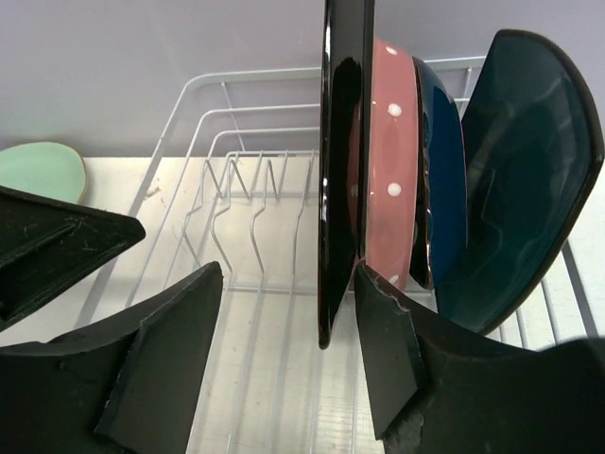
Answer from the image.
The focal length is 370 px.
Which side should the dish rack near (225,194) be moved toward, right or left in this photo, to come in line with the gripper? right
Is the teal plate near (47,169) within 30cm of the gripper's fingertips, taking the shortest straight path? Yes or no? no
